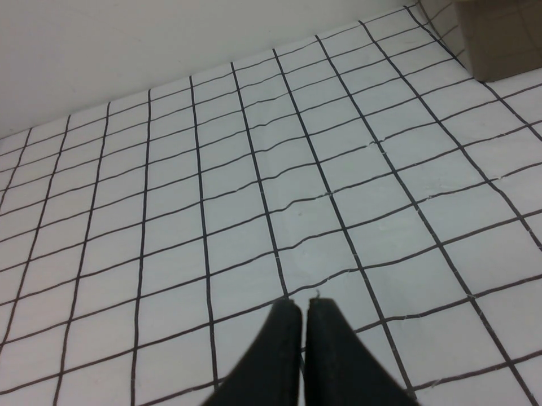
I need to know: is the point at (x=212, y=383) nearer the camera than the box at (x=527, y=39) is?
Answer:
Yes
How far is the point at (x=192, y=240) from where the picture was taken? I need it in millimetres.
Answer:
Roughly 357 mm.
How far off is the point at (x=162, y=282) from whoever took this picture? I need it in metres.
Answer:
About 0.335 m.
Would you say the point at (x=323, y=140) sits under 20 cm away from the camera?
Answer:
No
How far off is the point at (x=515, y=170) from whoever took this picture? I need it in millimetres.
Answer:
It's about 314 mm away.
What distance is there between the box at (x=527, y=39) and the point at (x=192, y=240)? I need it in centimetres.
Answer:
Around 29.0 cm.
